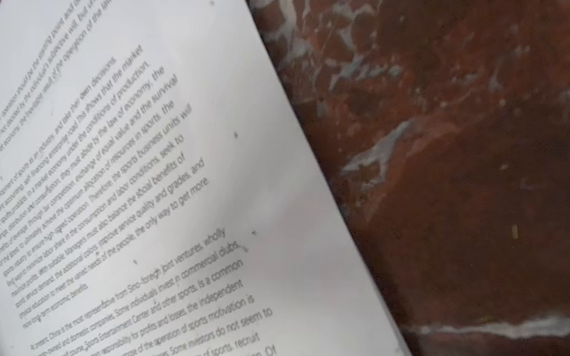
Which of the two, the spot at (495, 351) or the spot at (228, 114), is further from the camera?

Probably the spot at (228, 114).

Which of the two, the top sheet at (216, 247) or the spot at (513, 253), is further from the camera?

Probably the top sheet at (216, 247).

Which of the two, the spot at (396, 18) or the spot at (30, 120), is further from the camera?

Probably the spot at (30, 120).

